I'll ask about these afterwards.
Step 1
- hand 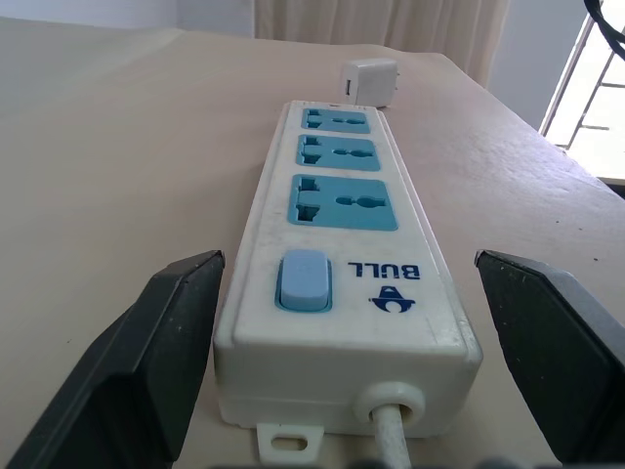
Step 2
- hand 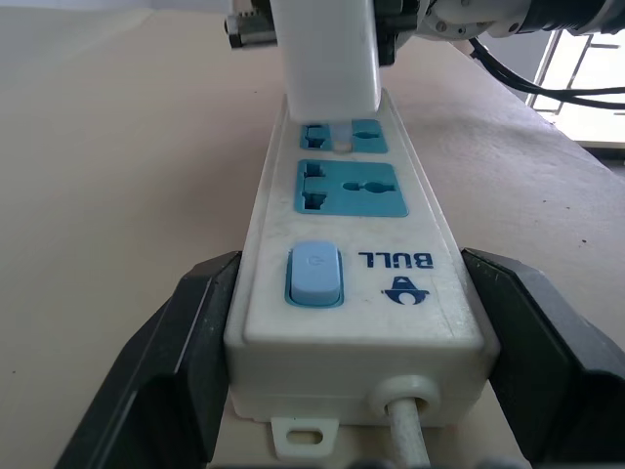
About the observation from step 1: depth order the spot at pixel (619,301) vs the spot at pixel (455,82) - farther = The spot at pixel (455,82).
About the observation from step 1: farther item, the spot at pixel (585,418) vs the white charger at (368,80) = The white charger at (368,80).
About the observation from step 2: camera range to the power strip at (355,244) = 10 cm.
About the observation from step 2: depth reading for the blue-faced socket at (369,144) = 15 cm.
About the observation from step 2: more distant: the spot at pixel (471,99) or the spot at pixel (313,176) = The spot at pixel (471,99).
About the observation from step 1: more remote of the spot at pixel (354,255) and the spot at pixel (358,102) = The spot at pixel (358,102).
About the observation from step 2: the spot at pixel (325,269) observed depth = 9 cm.
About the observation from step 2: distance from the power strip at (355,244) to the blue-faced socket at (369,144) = 7 cm.
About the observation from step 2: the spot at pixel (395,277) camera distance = 9 cm.
